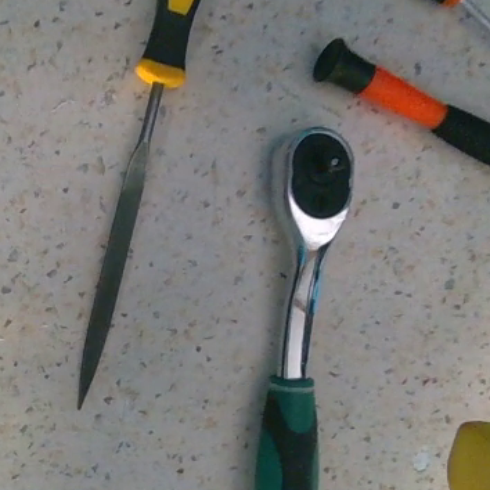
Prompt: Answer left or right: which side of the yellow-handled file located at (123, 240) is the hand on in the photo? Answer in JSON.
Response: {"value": "right"}

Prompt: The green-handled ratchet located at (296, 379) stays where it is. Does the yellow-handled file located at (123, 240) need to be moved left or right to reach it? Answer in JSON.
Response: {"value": "right"}

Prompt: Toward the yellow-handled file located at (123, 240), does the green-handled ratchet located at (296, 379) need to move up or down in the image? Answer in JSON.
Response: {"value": "up"}

